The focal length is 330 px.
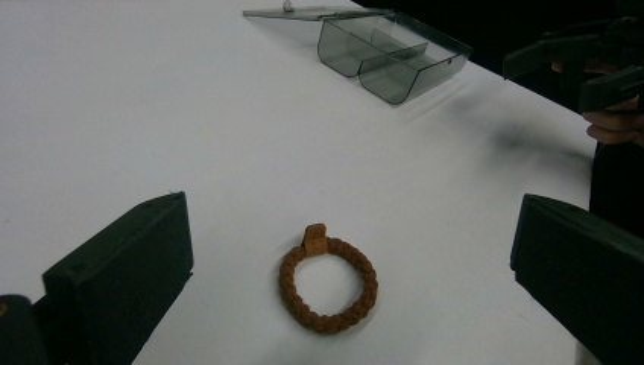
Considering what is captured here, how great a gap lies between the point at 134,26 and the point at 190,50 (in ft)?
0.213

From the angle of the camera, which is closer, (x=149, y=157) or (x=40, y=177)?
(x=40, y=177)

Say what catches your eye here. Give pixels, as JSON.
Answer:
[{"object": "bracelet", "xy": [327, 286]}]

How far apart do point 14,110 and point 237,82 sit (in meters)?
0.158

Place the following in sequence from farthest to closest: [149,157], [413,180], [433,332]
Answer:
1. [413,180]
2. [149,157]
3. [433,332]

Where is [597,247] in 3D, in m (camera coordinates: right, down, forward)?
(0.053, 0.012, 0.062)

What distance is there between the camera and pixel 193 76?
0.957 feet

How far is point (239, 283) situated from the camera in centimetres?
16.7

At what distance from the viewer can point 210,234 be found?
18.2cm

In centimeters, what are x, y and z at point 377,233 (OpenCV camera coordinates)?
(3.6, 3.3, 21.6)

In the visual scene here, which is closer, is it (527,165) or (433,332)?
(433,332)

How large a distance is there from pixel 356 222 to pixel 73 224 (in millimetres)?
157

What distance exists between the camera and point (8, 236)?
154mm

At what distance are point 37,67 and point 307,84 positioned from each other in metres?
0.219

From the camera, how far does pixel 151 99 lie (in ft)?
0.830

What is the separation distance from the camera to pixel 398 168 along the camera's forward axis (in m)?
0.275

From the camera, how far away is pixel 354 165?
0.262 m

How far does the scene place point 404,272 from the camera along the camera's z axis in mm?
199
